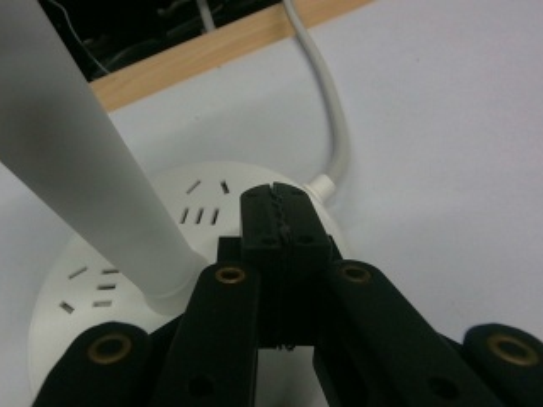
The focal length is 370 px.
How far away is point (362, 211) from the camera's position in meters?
0.17

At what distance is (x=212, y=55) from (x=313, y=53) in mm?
96

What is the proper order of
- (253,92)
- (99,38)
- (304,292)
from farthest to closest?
(99,38)
(253,92)
(304,292)

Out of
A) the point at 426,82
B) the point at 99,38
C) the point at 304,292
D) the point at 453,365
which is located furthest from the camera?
the point at 99,38

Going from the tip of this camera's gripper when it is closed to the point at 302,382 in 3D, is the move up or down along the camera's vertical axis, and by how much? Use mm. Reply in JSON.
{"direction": "down", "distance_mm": 36}

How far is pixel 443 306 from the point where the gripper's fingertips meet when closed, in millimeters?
72

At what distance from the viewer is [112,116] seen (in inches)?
9.81

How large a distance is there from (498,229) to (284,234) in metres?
0.11

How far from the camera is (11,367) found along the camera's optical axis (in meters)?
0.15

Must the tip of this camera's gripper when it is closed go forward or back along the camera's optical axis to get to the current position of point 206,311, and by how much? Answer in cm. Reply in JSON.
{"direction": "back", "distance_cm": 5.4}

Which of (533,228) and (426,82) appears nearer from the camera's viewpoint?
(533,228)

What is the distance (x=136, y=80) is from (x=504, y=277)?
0.29 m

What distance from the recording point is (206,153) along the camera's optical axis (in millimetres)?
207

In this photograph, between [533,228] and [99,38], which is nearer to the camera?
[533,228]

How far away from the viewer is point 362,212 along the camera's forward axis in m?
0.17

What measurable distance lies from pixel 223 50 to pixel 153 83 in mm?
63

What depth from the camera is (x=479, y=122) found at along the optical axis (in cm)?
18.6

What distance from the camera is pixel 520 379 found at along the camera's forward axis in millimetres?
49

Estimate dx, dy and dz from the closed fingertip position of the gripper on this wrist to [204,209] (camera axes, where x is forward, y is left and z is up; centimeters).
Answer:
(2.8, 2.5, 0.5)

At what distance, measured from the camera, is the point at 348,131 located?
0.20m

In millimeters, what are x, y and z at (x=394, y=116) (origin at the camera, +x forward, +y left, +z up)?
(199, -63, 46)

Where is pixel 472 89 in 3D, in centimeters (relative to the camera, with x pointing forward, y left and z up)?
(20.0, -10.3, 5.9)

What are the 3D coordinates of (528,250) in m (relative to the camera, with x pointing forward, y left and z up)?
(0.144, -0.094, -0.017)

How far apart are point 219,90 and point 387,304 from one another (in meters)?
0.21

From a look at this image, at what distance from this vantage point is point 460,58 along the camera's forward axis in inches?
8.53

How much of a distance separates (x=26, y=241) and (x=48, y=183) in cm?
15.3

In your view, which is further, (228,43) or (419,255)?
(228,43)
